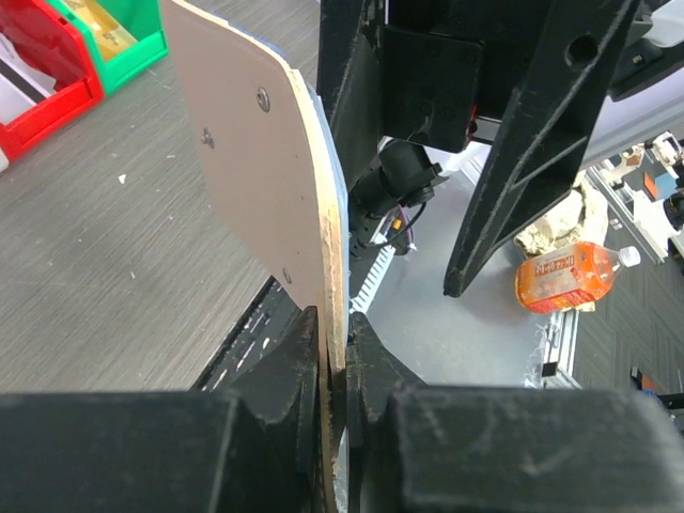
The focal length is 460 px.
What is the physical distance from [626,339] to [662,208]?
1.996m

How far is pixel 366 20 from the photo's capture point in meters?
0.160

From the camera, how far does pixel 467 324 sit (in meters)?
0.748

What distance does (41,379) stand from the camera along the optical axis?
38.3 centimetres

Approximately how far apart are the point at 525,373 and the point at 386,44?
0.741m

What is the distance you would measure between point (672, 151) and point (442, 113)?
124.4cm

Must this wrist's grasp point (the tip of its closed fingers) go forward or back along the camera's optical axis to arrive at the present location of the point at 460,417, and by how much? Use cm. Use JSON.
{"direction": "back", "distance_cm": 11.7}

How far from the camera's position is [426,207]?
78.8 centimetres

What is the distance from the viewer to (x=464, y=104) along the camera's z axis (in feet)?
0.615

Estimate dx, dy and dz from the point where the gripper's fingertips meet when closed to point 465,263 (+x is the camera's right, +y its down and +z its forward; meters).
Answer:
(0.042, -0.017, -0.006)

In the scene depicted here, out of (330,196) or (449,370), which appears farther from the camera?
(449,370)

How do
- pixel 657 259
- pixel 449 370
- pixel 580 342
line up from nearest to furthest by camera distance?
pixel 449 370 → pixel 657 259 → pixel 580 342

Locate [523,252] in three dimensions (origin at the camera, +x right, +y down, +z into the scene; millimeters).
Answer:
(361, -7, 922)

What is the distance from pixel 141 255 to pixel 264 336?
0.158m

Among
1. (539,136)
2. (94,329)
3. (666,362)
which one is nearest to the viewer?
(539,136)

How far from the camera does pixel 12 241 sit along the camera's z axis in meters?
0.403

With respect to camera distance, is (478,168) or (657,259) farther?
(657,259)

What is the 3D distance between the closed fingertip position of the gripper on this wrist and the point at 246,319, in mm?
386

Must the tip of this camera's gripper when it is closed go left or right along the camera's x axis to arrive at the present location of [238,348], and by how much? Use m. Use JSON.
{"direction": "left", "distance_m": 0.108}

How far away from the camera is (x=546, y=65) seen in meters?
0.136

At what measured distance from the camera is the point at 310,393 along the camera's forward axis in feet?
0.265

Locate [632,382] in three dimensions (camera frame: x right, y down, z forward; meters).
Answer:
(1.761, 0.763, 2.785)

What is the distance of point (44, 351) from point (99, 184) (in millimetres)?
173

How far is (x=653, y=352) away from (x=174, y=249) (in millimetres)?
3543

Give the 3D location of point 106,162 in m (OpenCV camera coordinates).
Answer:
(-0.246, -0.098, 0.478)

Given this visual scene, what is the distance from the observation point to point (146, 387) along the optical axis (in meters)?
0.431

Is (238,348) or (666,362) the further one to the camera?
(666,362)
